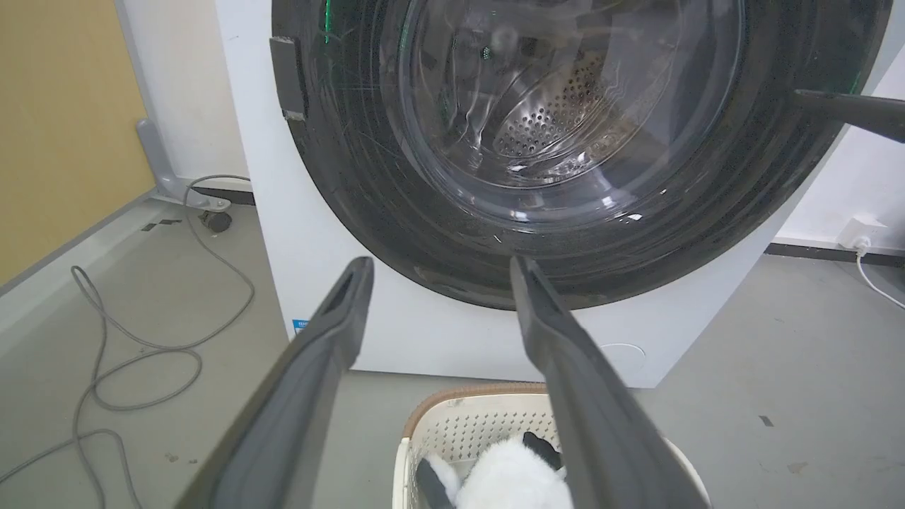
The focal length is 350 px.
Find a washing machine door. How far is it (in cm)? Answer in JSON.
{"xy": [565, 232], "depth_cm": 39.7}
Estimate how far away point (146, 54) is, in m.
0.749
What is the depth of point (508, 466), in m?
0.384
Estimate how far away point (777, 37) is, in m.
0.267
